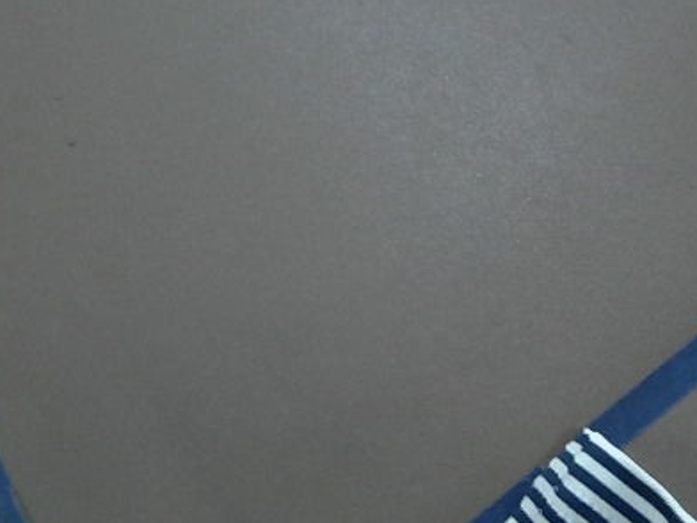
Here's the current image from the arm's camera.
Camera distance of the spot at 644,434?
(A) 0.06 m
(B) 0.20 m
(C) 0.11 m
B
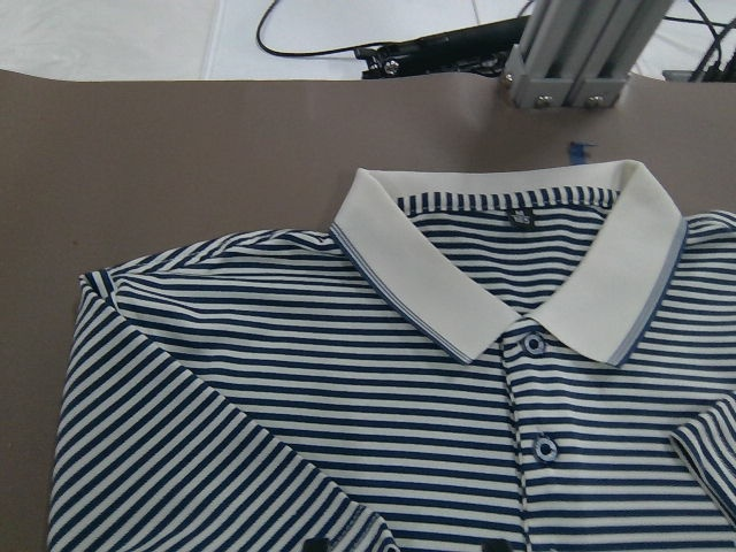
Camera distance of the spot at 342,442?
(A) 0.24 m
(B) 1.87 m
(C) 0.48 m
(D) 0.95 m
A
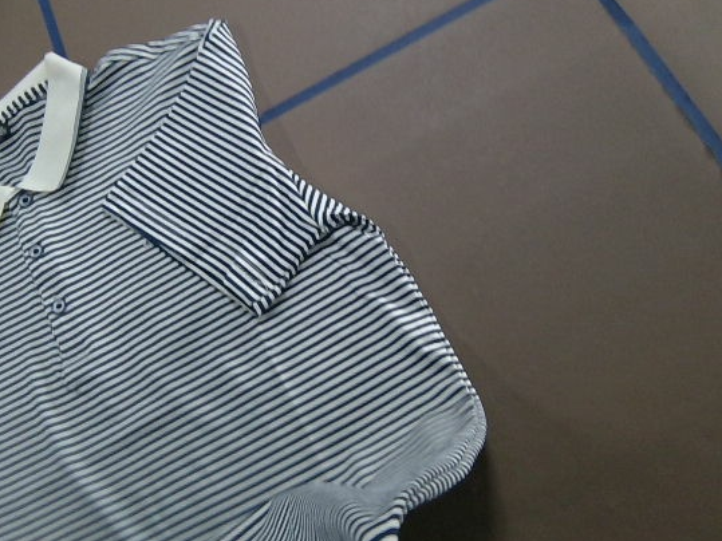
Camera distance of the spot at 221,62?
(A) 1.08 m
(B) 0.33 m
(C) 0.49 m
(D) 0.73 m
C
